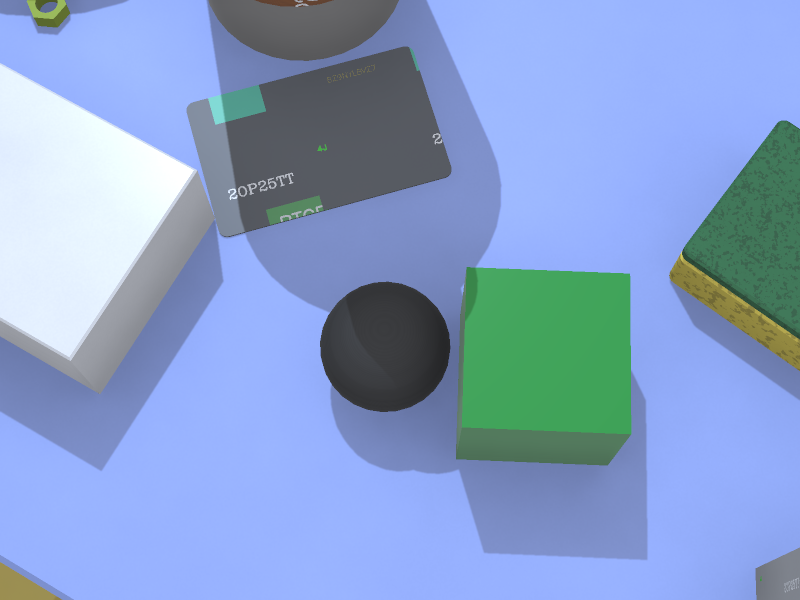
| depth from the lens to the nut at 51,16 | 0.511m |
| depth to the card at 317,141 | 0.502m |
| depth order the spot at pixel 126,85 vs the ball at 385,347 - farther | The spot at pixel 126,85 |
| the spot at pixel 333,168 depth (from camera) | 0.499m |
